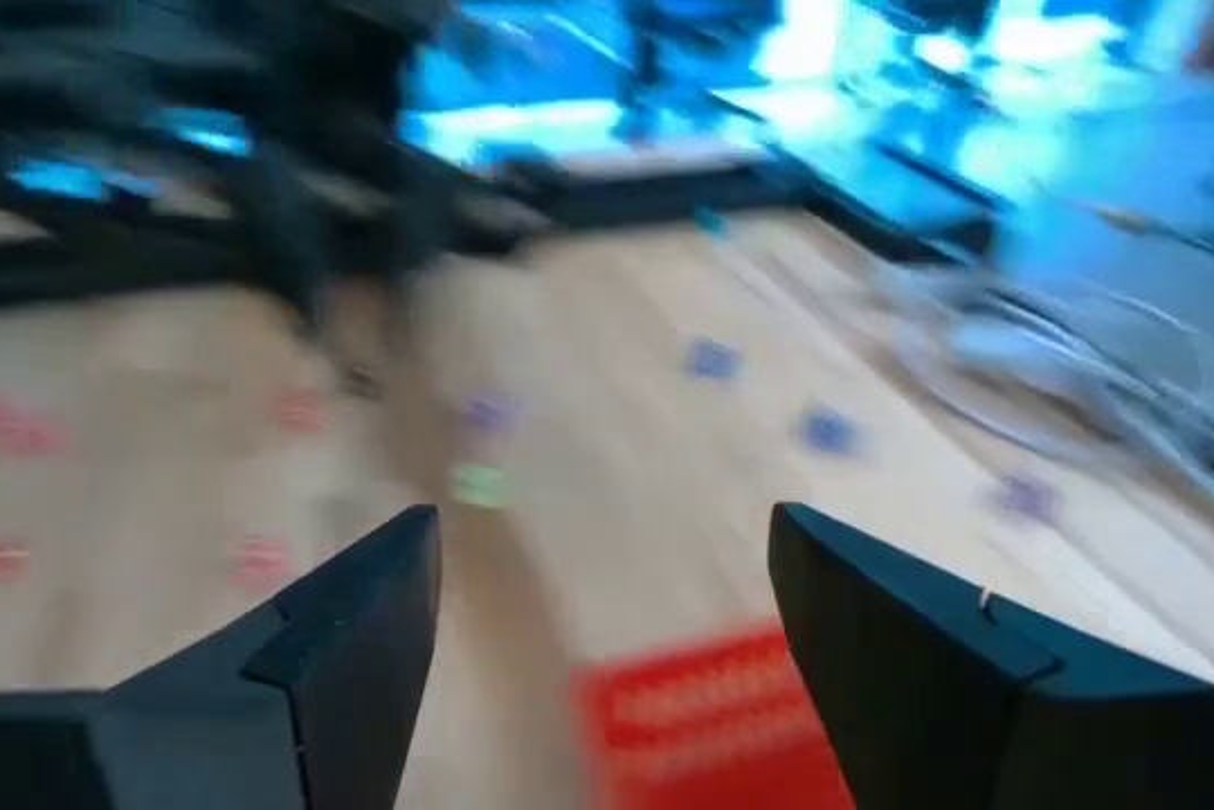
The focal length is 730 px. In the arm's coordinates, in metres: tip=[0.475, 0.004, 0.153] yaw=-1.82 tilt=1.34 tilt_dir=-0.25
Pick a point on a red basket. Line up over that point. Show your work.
Red basket: pixel (700, 718)
Spot straight below the gripper: below the picture
Error right in the picture ≈ 0.033 m
Error up in the picture ≈ 0.046 m
Picture right, in the arm's axes = (cos(yaw), sin(yaw)) = (cos(-1.82), sin(-1.82)) = (-0.247, -0.969)
Picture up, in the arm's axes = (-sin(yaw), cos(yaw)) = (0.969, -0.247)
Move = error right * picture right + error up * picture up = 0.033 * (-0.247, -0.969) + 0.046 * (0.969, -0.247) = (0.036, -0.043) m
New position = tip + move = (0.475, 0.004) + (0.036, -0.043) = (0.511, -0.039) m
Distance to move = sqrt(0.036^2 + (-0.043)^2) = 0.056 m
Already lined up (within 0.02 m)? 0.056 >= 0.02, so no
